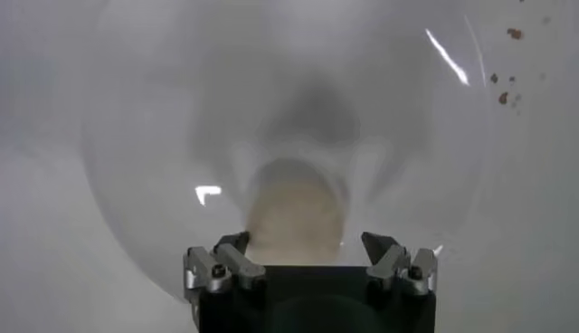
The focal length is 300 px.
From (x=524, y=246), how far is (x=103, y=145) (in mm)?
385

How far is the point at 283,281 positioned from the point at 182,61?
0.575 ft

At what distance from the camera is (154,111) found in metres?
0.226

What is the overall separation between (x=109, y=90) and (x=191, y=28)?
0.075 m

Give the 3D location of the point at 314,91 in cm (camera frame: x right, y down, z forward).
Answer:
(1.8, -6.2, 24.3)

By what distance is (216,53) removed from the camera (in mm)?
228

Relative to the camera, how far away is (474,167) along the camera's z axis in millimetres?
269

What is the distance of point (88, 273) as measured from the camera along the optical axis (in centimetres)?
24.5

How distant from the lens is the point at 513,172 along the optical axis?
279 millimetres

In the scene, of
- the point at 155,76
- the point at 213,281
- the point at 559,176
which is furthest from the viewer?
the point at 559,176

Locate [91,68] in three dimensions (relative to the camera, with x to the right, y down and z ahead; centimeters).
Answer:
(-14.0, -6.9, 20.4)

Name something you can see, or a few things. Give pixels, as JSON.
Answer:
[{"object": "bun", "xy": [294, 222]}]

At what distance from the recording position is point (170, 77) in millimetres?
224

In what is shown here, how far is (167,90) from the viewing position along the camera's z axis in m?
0.226

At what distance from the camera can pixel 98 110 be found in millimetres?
211

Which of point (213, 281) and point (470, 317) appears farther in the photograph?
point (470, 317)

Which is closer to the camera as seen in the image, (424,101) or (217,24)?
(217,24)

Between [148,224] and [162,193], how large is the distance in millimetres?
26
